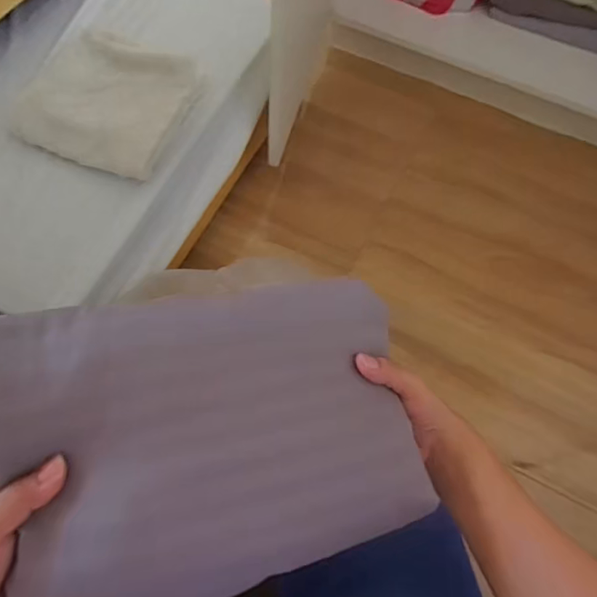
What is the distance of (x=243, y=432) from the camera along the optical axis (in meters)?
0.345

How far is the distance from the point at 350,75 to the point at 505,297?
620 millimetres

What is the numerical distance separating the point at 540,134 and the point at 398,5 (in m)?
0.422

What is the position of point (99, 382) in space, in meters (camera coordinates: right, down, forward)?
(-0.122, 0.050, 0.307)

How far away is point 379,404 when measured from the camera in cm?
38.2

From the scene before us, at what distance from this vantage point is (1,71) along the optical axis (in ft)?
2.581

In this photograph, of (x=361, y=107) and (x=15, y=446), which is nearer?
(x=15, y=446)

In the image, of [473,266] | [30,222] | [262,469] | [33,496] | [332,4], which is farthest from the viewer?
[332,4]

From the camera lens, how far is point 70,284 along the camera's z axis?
0.648 meters

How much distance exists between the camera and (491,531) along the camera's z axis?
1.271 feet

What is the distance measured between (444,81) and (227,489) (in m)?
1.089

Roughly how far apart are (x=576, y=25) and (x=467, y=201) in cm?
43.4

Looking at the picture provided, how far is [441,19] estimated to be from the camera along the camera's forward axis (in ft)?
3.610

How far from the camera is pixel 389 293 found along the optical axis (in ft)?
2.994

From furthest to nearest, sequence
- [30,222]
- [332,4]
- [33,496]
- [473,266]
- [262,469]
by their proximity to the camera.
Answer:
[332,4]
[473,266]
[30,222]
[262,469]
[33,496]

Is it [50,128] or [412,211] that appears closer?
[50,128]

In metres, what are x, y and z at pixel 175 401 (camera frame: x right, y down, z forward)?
(-0.079, 0.064, 0.323)

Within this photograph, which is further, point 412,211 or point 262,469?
point 412,211

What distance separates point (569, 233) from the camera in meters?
1.016

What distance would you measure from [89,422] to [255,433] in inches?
4.23

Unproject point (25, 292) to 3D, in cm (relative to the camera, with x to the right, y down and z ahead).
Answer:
(-35.0, -0.9, 63.0)

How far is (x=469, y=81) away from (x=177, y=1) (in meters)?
0.660

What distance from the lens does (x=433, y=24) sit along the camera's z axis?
110.9 centimetres
